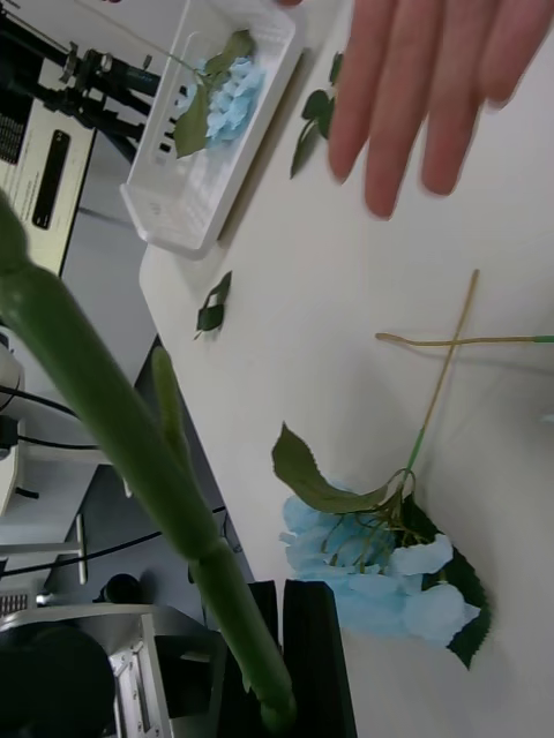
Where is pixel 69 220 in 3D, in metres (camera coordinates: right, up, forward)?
(-0.840, 0.626, 1.879)

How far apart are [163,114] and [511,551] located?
2.761ft

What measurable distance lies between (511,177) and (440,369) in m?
0.156

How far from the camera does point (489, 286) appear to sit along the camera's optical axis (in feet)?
1.119

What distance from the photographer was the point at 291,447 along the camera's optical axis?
356 mm

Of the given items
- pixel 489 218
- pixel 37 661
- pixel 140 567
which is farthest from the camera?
pixel 140 567

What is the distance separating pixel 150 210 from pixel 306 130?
0.337 metres

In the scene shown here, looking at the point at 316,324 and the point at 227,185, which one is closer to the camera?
the point at 316,324

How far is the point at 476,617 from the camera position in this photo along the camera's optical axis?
0.294 meters

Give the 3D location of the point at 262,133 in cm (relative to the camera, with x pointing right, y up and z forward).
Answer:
(-1.2, 33.6, 63.7)

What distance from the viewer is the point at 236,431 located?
23.88 inches

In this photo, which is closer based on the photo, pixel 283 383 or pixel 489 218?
pixel 489 218

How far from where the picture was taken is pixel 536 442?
0.296m

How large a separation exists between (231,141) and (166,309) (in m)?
0.328

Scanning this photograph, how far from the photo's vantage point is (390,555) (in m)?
0.309

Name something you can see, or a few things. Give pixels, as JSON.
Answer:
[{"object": "stem", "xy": [104, 392]}]

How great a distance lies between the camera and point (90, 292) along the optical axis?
2.589 meters

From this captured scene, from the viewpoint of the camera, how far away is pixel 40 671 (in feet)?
1.328
